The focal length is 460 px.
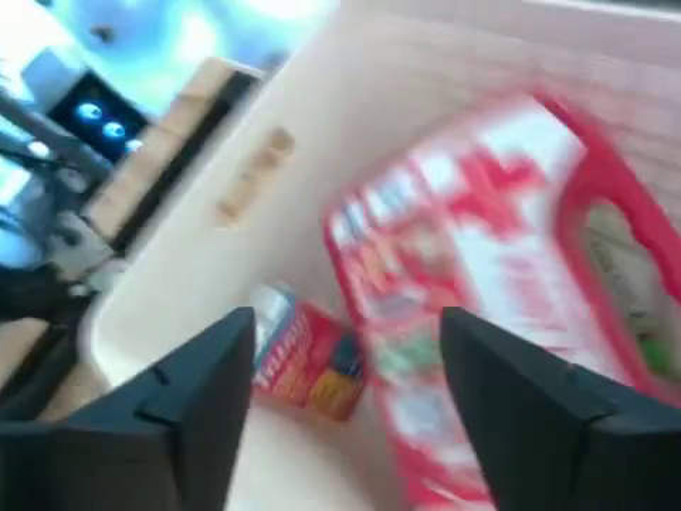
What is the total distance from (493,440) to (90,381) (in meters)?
0.567

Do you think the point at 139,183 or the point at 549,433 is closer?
the point at 549,433

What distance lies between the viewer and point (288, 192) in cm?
36.3

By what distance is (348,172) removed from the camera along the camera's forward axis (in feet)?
1.315

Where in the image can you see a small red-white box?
(311, 361)

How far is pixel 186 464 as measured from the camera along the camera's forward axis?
61mm

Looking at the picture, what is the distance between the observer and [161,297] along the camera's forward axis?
313mm

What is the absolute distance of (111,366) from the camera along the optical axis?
288 mm

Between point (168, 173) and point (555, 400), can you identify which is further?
point (168, 173)

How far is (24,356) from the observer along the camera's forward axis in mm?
529

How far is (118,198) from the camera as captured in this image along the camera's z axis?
54.3 cm

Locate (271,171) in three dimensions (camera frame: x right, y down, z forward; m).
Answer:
(-0.052, -0.063, 0.342)

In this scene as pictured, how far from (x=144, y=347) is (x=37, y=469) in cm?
30.9

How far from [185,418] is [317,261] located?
356 mm

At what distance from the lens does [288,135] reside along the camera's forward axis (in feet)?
1.113

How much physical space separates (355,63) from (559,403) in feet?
1.073

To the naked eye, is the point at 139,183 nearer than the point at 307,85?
No

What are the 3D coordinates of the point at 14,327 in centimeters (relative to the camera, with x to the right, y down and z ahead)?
(-38.1, 8.4, 51.4)
